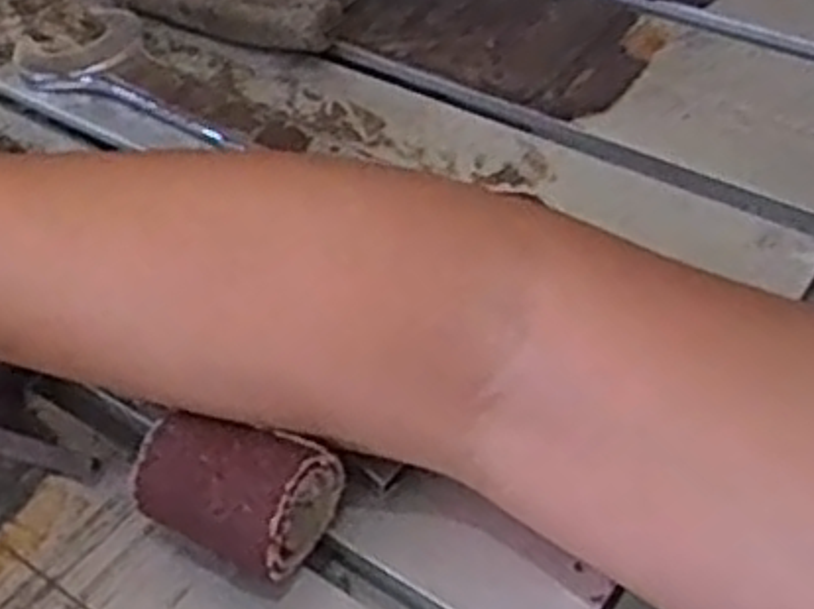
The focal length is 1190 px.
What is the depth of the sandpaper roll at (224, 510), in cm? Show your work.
Edges: (138, 451), (330, 528)
Actual size ≈ 5.6 cm
Apparent size = √((330 - 138)² + (528 - 451)²) = 207 px
Depth = focal length · actual size / apparent size = 1190 · 5.6 / 207 = 32.2 cm
